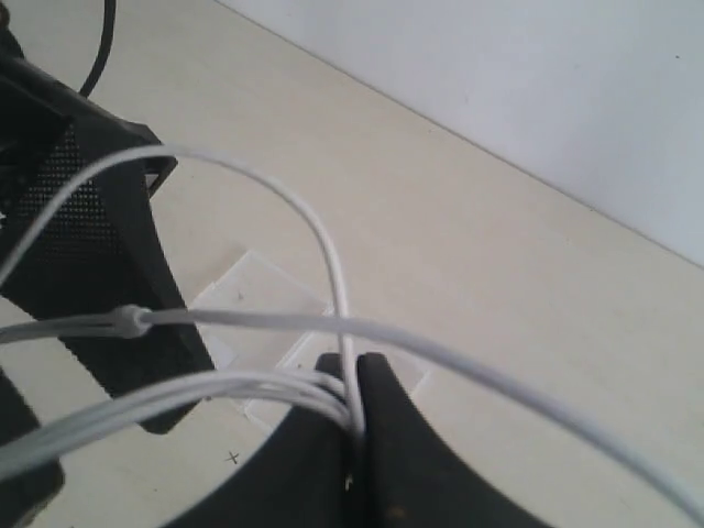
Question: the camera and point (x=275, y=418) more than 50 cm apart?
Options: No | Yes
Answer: No

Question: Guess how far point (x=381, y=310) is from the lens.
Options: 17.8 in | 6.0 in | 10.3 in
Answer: 17.8 in

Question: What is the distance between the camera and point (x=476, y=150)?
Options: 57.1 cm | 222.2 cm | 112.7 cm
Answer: 57.1 cm

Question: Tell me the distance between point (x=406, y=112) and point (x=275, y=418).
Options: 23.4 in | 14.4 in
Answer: 14.4 in

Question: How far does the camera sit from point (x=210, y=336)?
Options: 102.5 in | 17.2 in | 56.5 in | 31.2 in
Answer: 17.2 in

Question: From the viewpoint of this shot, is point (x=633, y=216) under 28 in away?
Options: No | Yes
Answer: Yes

